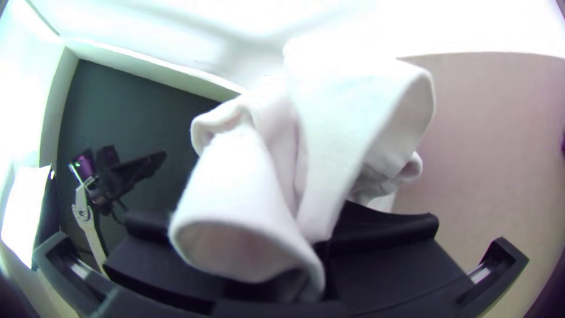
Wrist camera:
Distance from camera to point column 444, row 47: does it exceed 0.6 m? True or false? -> false
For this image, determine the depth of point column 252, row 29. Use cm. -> 50.7 cm
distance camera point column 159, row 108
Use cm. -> 129.6 cm
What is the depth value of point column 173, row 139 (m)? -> 1.334 m
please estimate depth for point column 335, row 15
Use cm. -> 36.7 cm
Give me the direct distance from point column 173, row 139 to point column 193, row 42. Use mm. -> 926 mm
